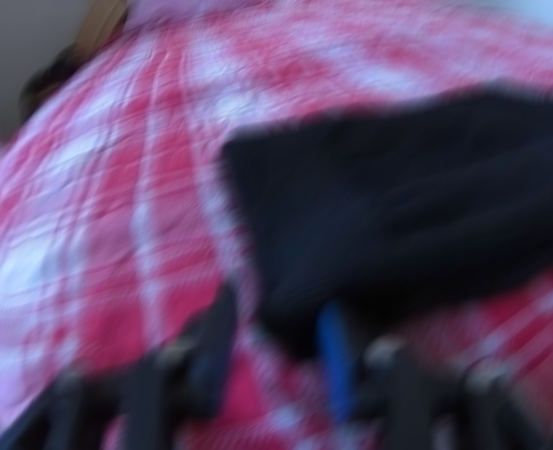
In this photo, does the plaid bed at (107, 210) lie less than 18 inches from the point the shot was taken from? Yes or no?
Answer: yes
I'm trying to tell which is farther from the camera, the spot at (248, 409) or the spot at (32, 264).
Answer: the spot at (32, 264)
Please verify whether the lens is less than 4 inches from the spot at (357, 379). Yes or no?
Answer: yes
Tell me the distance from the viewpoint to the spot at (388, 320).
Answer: 4.7 inches
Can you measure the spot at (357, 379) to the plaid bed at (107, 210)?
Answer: 6.8 inches
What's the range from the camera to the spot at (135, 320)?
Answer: 5.2 inches
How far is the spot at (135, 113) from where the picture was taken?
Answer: 12.8 inches
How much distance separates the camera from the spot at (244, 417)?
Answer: 3.8 inches
